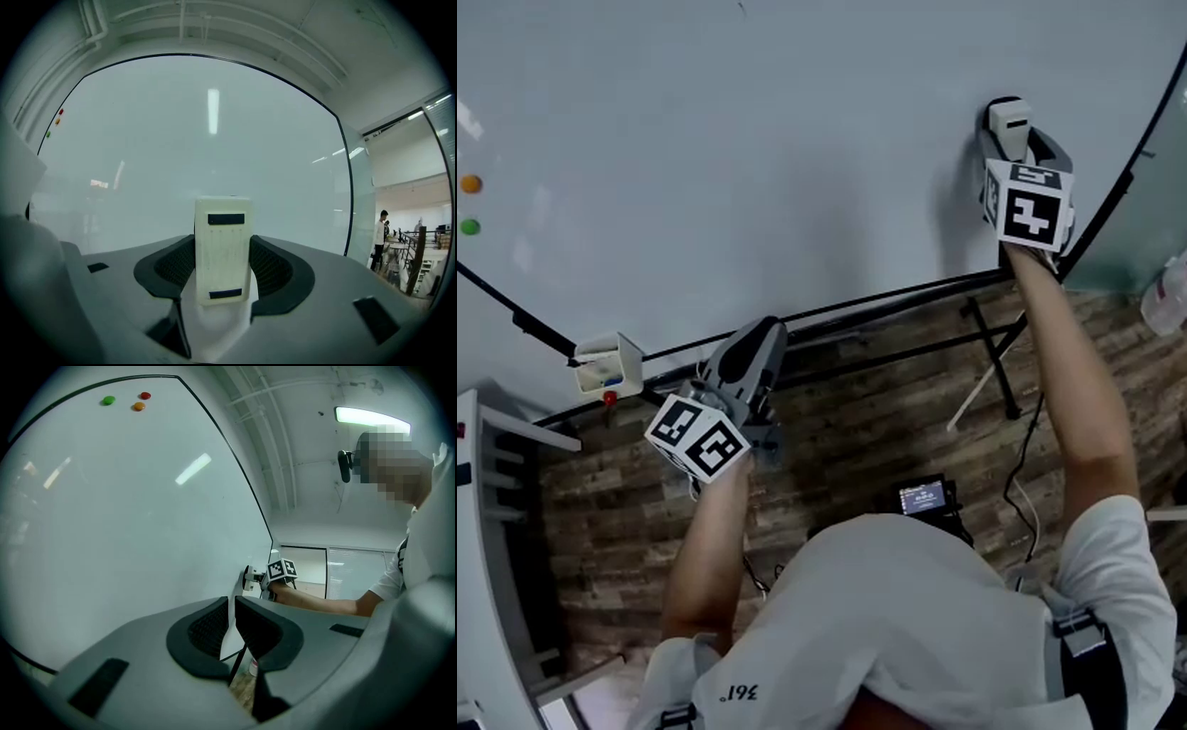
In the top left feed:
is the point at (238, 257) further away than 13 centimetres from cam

no

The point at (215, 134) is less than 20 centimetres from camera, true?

yes

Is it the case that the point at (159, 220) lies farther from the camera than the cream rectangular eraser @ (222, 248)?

yes

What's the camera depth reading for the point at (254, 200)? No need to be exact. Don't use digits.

fifteen centimetres

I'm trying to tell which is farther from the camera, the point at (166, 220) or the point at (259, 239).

the point at (166, 220)

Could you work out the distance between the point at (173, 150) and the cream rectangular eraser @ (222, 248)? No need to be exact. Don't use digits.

fourteen centimetres

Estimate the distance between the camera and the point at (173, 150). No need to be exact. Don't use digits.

fourteen centimetres

